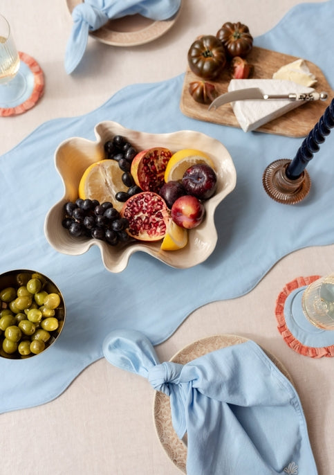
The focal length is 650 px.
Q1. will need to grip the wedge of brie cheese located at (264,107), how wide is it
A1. Best guess: 0.078 metres.

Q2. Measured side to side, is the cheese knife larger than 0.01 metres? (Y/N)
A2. Y.

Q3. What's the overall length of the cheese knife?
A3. Around 0.208 metres, longest side.

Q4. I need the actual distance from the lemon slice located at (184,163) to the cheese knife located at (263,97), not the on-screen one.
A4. Looks like 0.208 metres.

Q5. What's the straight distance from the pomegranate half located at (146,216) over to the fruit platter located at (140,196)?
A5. roughly 0.035 metres

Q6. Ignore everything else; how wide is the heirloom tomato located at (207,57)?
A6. About 0.079 metres, judging by the image.

